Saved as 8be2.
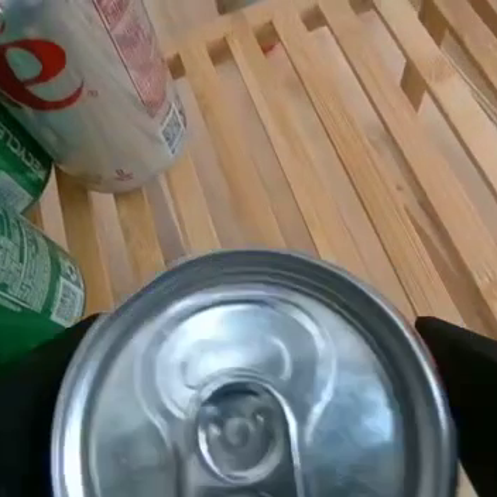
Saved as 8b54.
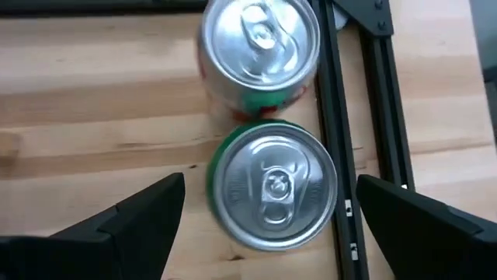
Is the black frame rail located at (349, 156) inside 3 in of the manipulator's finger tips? no
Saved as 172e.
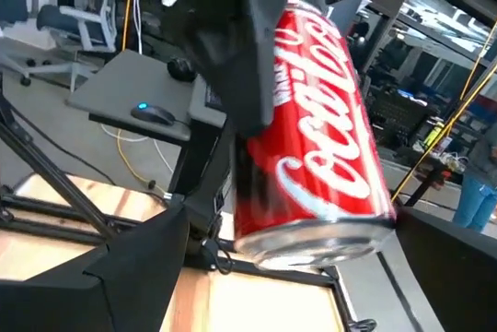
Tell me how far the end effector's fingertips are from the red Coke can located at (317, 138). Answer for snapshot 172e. 1.1 in
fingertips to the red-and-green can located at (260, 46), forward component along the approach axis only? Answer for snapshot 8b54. 1.0 in
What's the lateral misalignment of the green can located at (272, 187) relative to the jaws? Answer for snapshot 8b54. left 0.1 in
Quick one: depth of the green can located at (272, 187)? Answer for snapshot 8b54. 4.1 in
